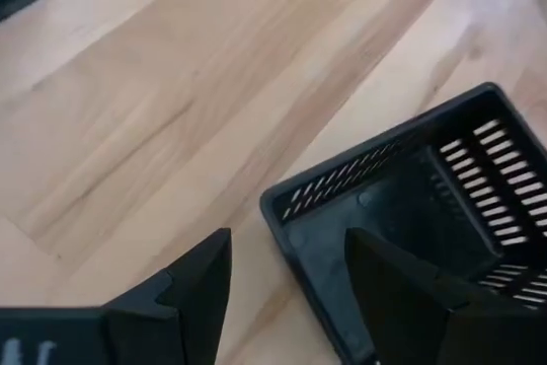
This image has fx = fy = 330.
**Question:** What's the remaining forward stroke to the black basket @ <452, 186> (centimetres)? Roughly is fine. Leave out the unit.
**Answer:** 10

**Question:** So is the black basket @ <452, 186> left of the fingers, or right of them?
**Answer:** right

